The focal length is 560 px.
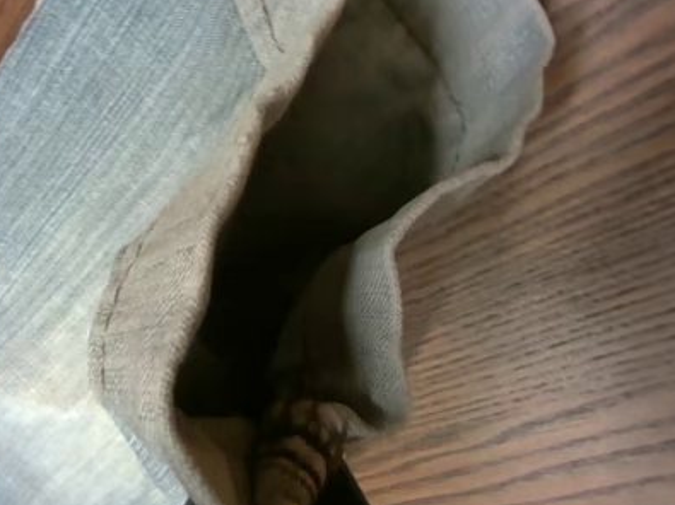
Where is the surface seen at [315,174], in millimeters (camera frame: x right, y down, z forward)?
(-7, -22, 155)

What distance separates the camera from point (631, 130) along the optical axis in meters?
0.131

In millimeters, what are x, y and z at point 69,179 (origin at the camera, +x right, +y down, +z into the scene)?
(-98, -27, 192)

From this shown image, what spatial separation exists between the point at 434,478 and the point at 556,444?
1.68 inches

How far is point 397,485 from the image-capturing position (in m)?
0.197

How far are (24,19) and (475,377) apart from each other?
186 mm

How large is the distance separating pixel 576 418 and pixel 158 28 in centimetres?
16.5

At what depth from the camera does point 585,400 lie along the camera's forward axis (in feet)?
0.526

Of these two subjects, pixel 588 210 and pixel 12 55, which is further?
pixel 12 55

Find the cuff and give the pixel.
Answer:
(146, 328)

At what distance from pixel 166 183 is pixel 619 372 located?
0.472ft

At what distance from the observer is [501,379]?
0.167 metres

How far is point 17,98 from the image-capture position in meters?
0.185

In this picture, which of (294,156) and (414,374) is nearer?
(294,156)

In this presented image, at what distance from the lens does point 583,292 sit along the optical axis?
0.149 m

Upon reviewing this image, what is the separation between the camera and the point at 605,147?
0.440ft

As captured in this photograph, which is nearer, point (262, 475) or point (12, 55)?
point (262, 475)

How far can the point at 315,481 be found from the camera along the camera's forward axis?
0.237 ft
